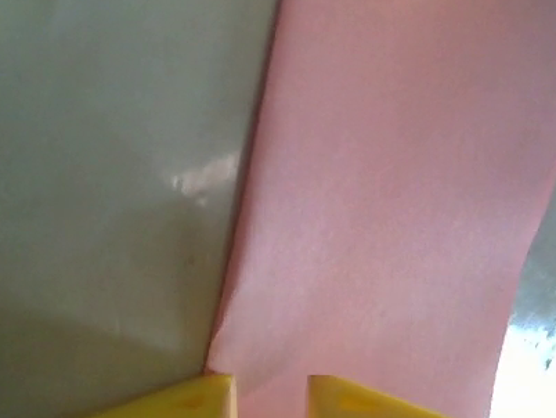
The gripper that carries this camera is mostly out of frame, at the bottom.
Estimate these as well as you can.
the pink sheet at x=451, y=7 left-right relation to gripper: Right
fingertip plane to the pink sheet: 28 mm
vertical aim offset for the pink sheet, gripper frame: Up 61 mm
